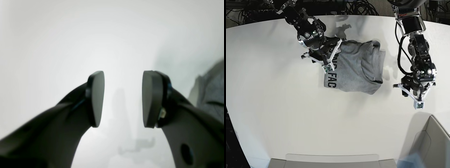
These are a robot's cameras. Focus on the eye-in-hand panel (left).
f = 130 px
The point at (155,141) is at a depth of 21.0cm.
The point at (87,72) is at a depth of 24.1cm.
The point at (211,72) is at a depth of 19.2cm.
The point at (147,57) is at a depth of 21.9cm.
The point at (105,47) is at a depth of 23.5cm.
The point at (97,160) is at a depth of 23.0cm.
